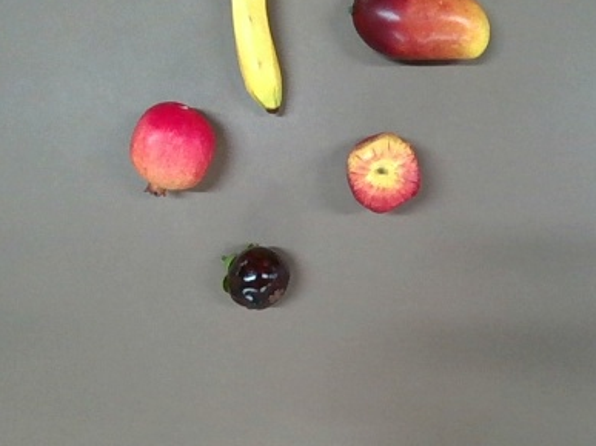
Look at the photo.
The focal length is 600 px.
Q: What width must the gripper clear to close on the apple located at 384,174?
A) 0.06 m
B) 0.13 m
C) 0.02 m
D) 0.03 m
A: A
Q: Can you tell how far the apple located at 384,174 is from the camera?
A) 0.24 m
B) 0.52 m
A: B
Q: Distance between the apple located at 384,174 and the banana located at 254,5 please
A) 0.19 m
B) 0.10 m
A: A
